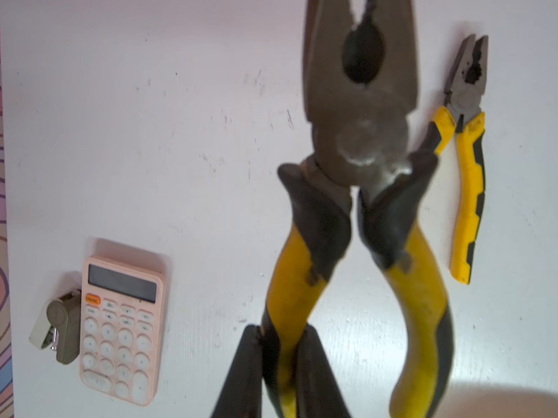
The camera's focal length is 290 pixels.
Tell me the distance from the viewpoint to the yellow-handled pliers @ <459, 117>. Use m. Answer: 0.217
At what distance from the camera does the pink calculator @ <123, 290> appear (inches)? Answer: 11.0
